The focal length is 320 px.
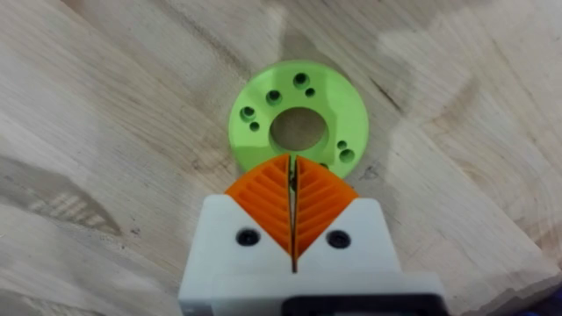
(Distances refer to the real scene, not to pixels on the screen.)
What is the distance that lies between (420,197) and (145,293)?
0.249 metres

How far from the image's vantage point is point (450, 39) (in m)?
0.195

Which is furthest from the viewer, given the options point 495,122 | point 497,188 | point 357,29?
point 497,188

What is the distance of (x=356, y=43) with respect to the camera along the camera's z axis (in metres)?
0.196

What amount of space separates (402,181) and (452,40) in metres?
0.100

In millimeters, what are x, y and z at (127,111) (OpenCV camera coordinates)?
(-105, -28, 215)

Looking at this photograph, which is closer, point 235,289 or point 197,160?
point 235,289

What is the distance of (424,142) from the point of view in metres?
0.224

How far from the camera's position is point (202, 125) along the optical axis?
0.219 meters

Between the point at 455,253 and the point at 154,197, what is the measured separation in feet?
0.806

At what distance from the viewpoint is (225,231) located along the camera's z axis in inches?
4.86

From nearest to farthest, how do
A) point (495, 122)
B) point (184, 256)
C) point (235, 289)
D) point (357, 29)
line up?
point (235, 289), point (357, 29), point (495, 122), point (184, 256)

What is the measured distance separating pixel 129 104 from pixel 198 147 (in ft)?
0.172

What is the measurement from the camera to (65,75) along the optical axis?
0.205 metres

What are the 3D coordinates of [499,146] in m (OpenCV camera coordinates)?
(0.150, -0.005, 0.224)

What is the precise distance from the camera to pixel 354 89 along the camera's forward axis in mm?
200

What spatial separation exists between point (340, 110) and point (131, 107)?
0.138 metres

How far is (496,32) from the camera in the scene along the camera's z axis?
7.60 inches

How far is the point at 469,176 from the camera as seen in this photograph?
0.235 m

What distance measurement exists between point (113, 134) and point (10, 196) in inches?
4.09

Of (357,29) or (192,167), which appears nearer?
(357,29)

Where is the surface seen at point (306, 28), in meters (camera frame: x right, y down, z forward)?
(0.013, -0.075, 0.193)
